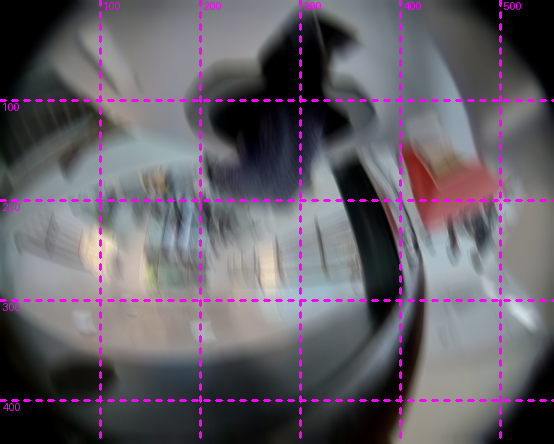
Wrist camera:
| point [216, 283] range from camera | 617 cm |
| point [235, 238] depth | 741 cm |
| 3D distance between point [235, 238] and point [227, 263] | 152 cm |
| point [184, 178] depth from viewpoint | 425 cm |
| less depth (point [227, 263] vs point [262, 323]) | point [262, 323] |
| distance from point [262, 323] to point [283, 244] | 248 cm |
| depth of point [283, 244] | 304 cm |
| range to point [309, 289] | 547 cm |
